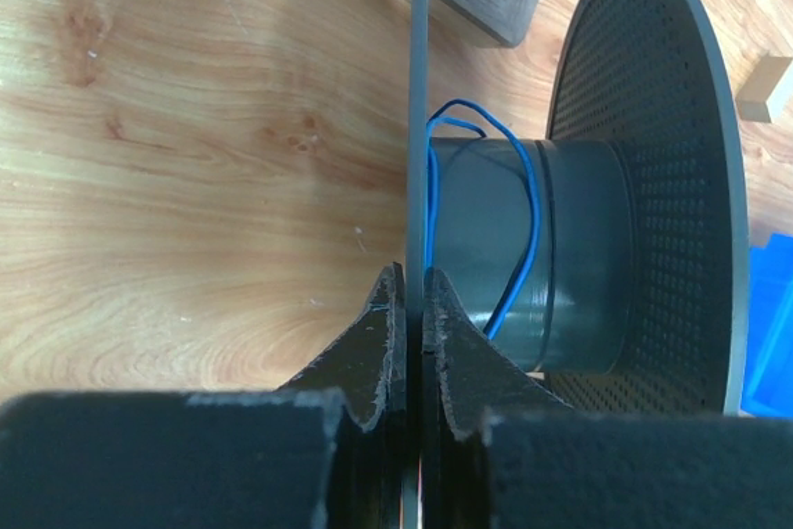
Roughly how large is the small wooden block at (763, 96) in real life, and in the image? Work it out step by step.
Physical size ≈ 5.7 cm
Endpoints: (750, 119), (786, 57)
Apparent size = √((786 − 750)² + (119 − 57)²) = 72 px
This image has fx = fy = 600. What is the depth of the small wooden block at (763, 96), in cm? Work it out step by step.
Depth = focal length × physical size ÷ apparent size = 600 × 5.7 ÷ 72 = 47.5 cm
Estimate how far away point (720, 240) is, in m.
0.123
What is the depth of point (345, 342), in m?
0.097
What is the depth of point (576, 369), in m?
0.181
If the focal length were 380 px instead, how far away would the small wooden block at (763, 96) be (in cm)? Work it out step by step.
Depth = focal length × physical size ÷ apparent size = 380 × 5.7 ÷ 72 = 30.1 cm
